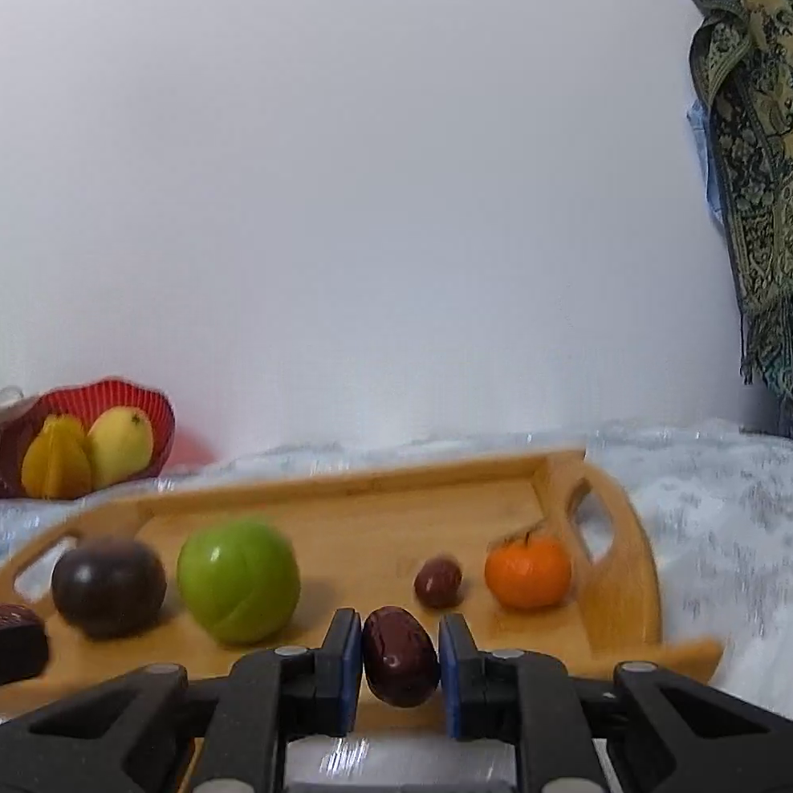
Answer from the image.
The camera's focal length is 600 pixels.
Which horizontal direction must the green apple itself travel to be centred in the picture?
right
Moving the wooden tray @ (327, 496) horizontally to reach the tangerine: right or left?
right
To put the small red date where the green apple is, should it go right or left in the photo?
left
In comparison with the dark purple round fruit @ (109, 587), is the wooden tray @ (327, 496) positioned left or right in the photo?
right
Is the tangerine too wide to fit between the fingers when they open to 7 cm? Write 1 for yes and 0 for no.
0
